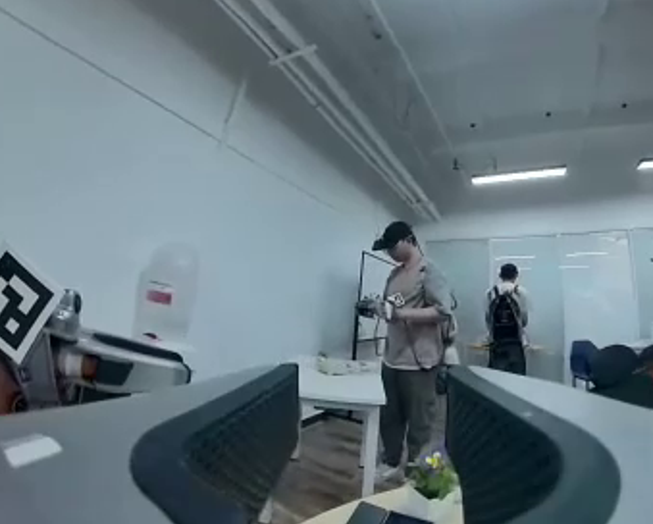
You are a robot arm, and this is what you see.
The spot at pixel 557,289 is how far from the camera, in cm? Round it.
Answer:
Close to 352 cm.
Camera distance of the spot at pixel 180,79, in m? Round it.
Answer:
1.61 m, roughly.
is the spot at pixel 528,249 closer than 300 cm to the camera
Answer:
no
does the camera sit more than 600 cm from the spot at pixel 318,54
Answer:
no
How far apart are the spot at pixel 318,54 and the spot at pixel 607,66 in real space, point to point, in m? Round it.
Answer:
The distance is about 3.21 m.
